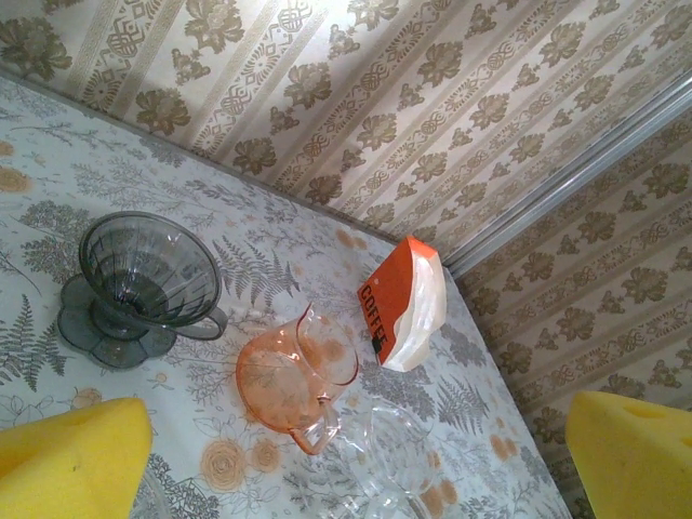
<question>ok so the dripper at pixel 141,279 and the orange jug at pixel 294,378, which one is further away from the camera in this shot</question>
<answer>orange jug</answer>
<question>Depth estimate for the coffee filter pack at pixel 402,305, please. [millimeters] Number only.</question>
<answer>551</answer>
<question>Can you tell how far the spot at 131,427 is from the camera, in millimeters? Number only.</question>
<answer>87</answer>
<question>Tell me how much more distant the spot at 423,262 is than the spot at 354,489. [millimeters] Number only.</question>
<answer>142</answer>
